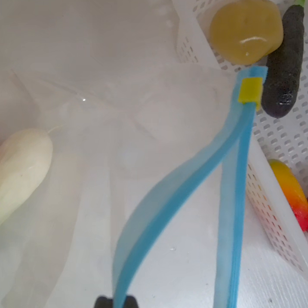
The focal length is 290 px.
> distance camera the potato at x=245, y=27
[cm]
31.1cm
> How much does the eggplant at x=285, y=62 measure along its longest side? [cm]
14.2cm
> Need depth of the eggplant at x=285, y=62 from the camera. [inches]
13.1in
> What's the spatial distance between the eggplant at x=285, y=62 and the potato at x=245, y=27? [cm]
6.7cm
